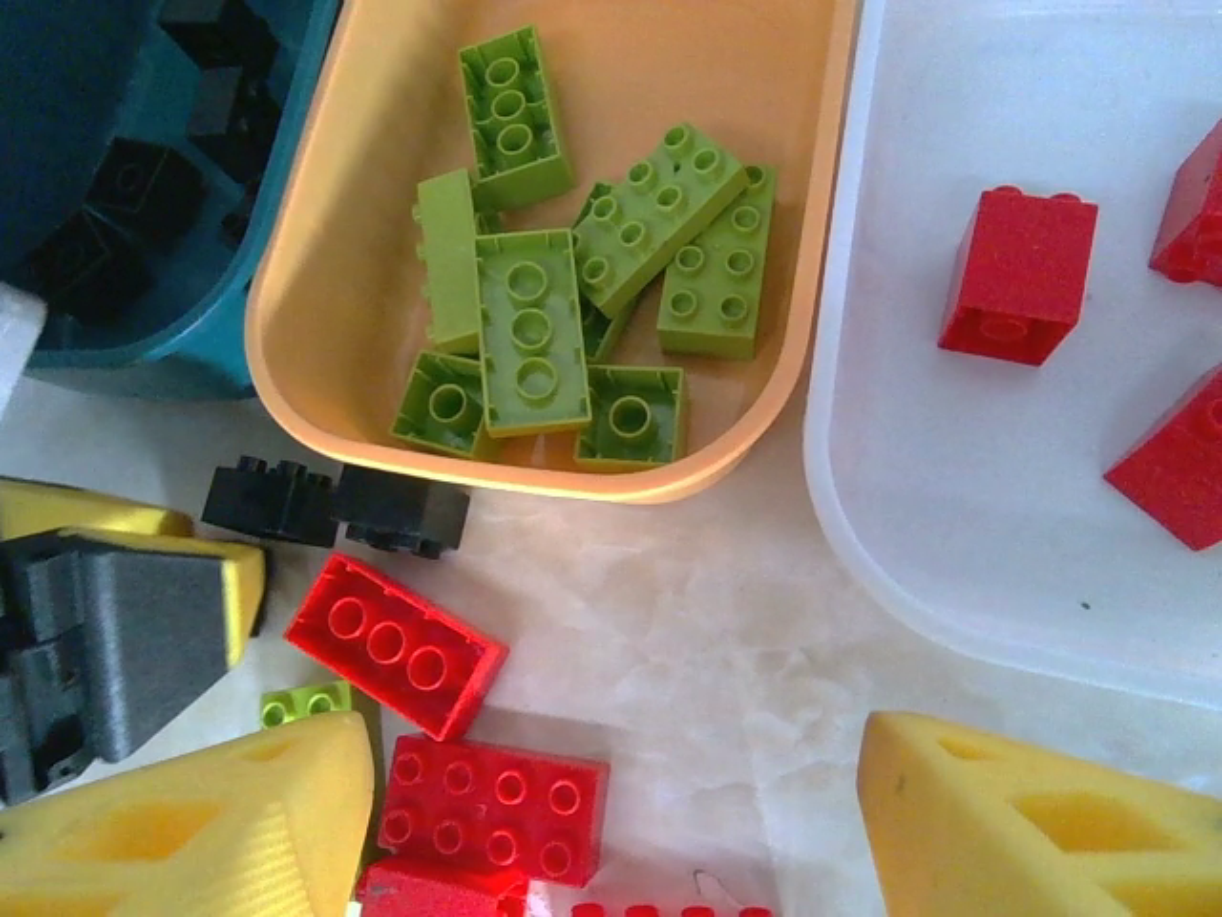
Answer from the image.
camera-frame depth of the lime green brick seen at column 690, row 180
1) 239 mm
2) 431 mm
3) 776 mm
1
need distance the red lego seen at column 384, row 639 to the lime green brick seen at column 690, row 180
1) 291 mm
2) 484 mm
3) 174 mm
3
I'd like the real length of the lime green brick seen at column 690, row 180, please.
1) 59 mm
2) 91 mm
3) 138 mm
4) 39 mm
1
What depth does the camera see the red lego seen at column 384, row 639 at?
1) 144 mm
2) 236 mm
2
